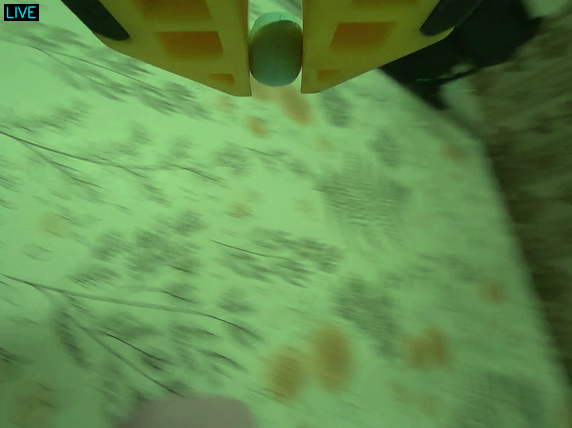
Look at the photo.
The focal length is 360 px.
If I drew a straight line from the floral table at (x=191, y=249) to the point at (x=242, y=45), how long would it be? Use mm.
134mm
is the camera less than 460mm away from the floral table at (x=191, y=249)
Yes
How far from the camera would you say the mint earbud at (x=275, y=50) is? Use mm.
83mm
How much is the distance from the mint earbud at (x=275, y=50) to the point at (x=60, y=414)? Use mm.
143mm
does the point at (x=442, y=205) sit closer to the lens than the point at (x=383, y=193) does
No
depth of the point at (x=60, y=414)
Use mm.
126mm
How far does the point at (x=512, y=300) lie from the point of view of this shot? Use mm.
503mm
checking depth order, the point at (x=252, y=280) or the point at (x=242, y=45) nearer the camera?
The point at (x=242, y=45)
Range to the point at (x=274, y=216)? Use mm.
233mm
